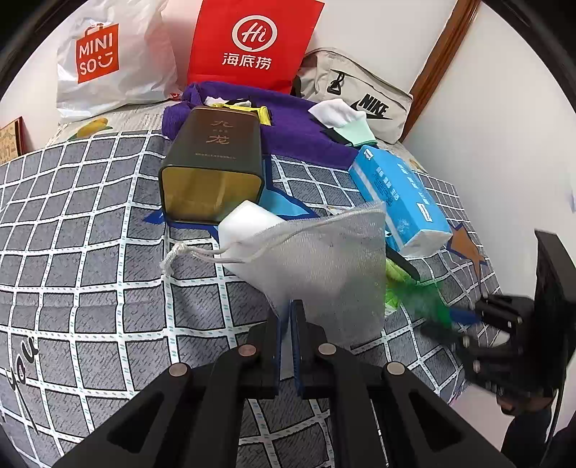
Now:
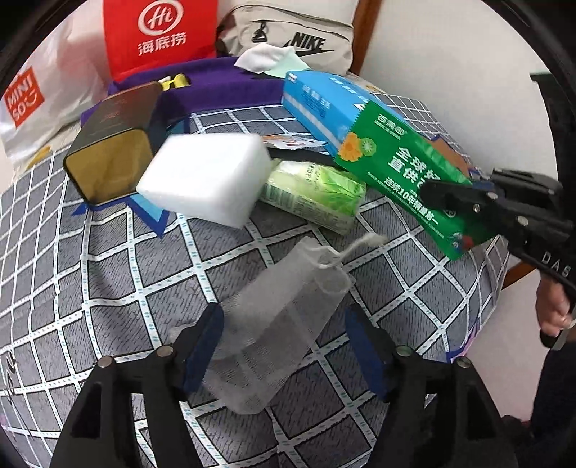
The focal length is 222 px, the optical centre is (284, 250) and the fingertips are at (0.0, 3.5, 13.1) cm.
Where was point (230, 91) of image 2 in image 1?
[311, 146]
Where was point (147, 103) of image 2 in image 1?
[257, 145]
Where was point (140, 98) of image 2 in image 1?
[250, 135]
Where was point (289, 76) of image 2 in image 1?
[365, 151]
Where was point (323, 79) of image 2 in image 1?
[392, 164]
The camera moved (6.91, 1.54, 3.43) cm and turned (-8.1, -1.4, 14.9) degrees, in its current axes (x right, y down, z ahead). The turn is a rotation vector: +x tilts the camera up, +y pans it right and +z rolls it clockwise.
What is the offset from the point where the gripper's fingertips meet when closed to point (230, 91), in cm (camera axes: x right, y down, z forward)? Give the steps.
In image 1: (311, 146)
Lens distortion: too large to triangulate
Estimated depth ≈ 21.8 cm
Right of the camera ≈ -6.7 cm
Down from the camera ≈ -19.7 cm
From the fingertips = (right, down, depth) − fingertips = (-6.7, -19.7, 21.8) − (0.0, 3.5, 13.1) = (-6.7, -23.2, 8.7) cm
Between the fingers? no
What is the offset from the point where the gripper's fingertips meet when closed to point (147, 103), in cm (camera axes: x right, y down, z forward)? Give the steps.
In image 1: (257, 145)
Lens distortion: too large to triangulate
Estimated depth ≈ 12.9 cm
Right of the camera ≈ -11.6 cm
Down from the camera ≈ -12.4 cm
From the fingertips = (right, down, depth) − fingertips = (-11.6, -12.4, 12.9) − (0.0, 3.5, 13.1) = (-11.6, -15.9, -0.2) cm
Between the fingers? no
